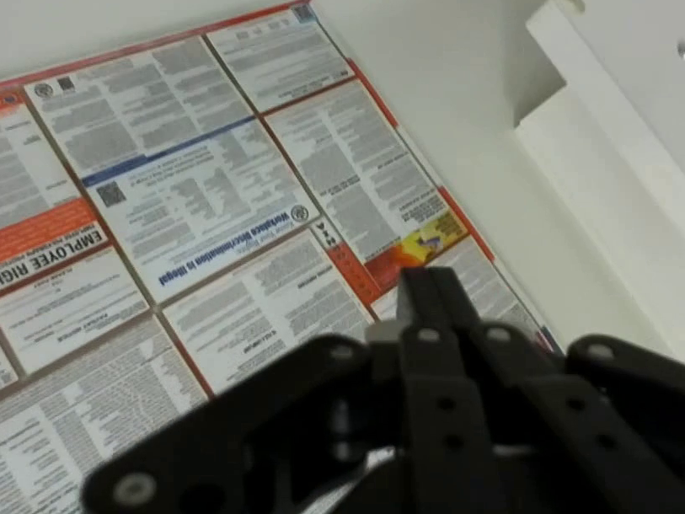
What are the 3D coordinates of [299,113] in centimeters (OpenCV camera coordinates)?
(-4.3, -14.4, 61.5)

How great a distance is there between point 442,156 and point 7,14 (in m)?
0.441

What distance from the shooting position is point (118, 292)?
1.575 feet

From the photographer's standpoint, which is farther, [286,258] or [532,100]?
[532,100]

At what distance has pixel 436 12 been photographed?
755 mm

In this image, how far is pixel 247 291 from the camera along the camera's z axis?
20.69 inches

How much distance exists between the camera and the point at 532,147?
0.731 metres

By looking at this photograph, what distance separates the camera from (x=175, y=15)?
593 mm

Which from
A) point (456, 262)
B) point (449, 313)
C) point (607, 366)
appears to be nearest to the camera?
point (607, 366)

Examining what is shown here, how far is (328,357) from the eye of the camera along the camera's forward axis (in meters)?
0.117

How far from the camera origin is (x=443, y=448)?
0.089m

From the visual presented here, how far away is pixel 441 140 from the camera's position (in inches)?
26.91

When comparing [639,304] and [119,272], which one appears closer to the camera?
[119,272]

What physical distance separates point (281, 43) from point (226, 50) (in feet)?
0.212

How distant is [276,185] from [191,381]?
0.197 meters

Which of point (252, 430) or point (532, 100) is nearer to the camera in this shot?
point (252, 430)

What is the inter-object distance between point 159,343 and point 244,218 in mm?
136

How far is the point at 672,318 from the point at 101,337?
23.38 inches

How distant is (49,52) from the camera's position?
0.525m

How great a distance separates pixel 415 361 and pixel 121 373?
392 millimetres

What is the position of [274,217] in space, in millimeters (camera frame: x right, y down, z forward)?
(-63, -36, 562)

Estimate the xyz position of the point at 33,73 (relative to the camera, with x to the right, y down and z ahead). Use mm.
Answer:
(-264, -157, 513)

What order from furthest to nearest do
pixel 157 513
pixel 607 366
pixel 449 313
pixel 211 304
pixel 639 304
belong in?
pixel 639 304, pixel 211 304, pixel 449 313, pixel 607 366, pixel 157 513
